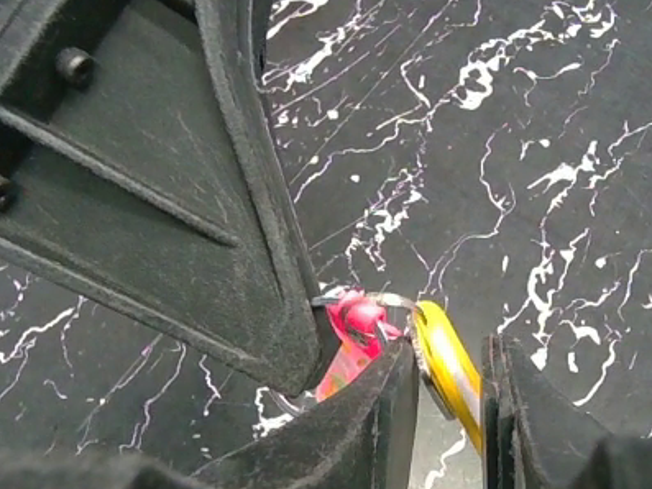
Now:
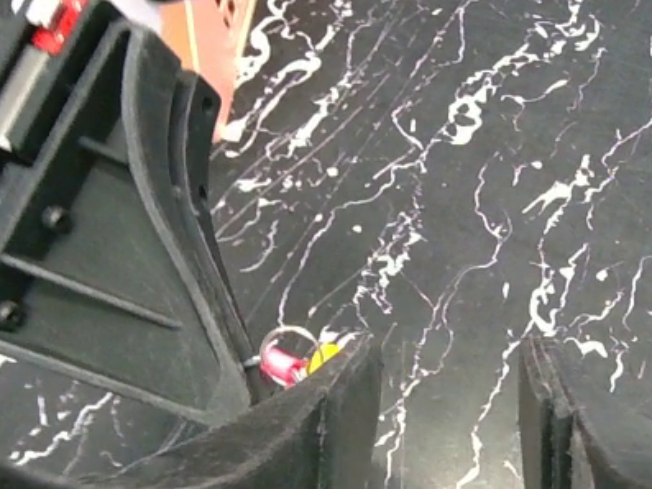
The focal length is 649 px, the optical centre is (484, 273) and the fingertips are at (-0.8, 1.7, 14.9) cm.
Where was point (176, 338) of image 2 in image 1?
[228, 259]
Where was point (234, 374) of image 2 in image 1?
[301, 316]
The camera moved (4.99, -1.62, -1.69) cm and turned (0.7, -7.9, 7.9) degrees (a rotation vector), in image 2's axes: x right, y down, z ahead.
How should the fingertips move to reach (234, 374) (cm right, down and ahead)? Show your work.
Same point in image 1: (301, 316)
Lens distortion: small
Without the rotation = (301, 316) rotated by (-0.7, 7.9, -7.9) degrees = (402, 341)
Shift in x = 402 - 234 = 168 px
Pixels from centre = 402 - 484 = -82 px
Depth = (focal length * move right - pixels from centre * move ahead) / shift = (649 * 4.99 - (-82) * (-1.69)) / 168 = (3238.51 - 138.58) / 168 = 3099.93 / 168 = 18.5 cm
Right of the camera = (x - centre x) * depth / focal length = (234 - 484) * 18.5 / 649 = -7.1 cm
Down from the camera = (y - centre y) * depth / focal length = (374 - 273) * 18.5 / 649 = 2.9 cm
Offset = (right, down, depth) - fingertips = (-7.1, 2.9, 18.5) - (-0.8, 1.7, 14.9) = (-6.3, 1.2, 3.6) cm
Would the fingertips close on that exact spot? no
